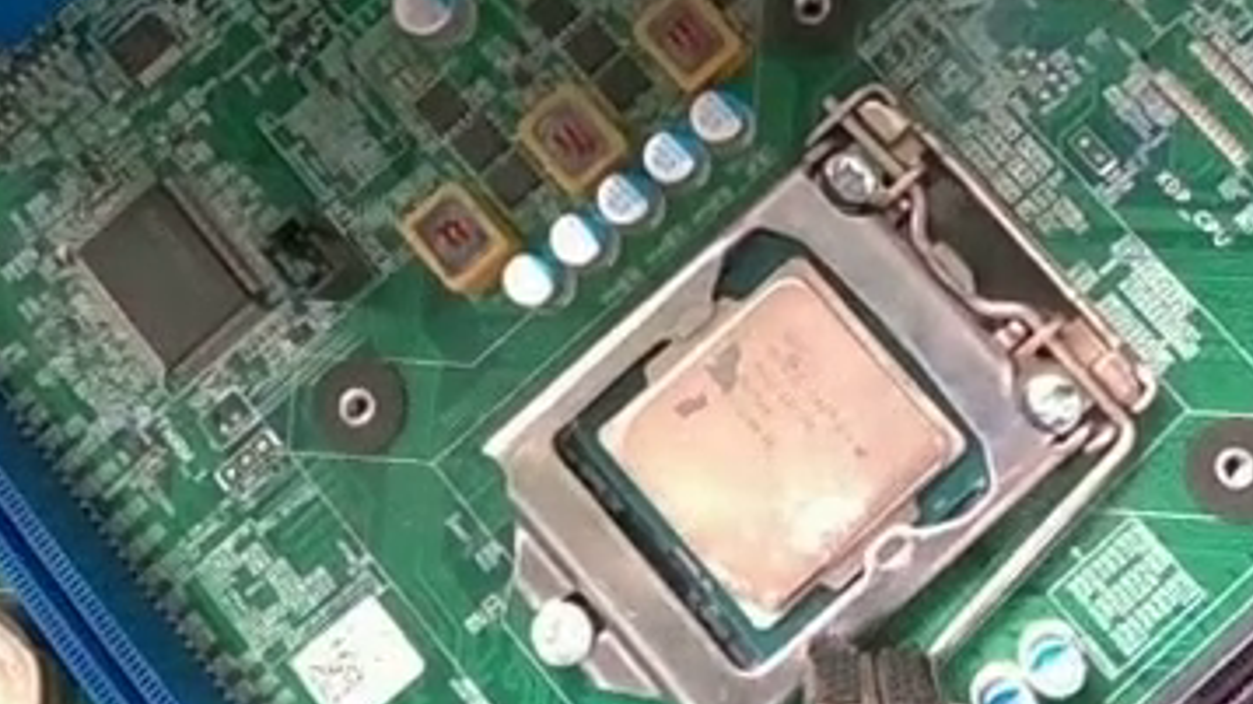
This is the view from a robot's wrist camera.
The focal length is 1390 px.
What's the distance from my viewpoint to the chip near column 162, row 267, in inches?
7 in
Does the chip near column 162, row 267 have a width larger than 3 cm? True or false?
False
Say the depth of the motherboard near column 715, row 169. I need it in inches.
7 in
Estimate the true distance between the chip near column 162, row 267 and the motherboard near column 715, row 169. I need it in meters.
0.07 m
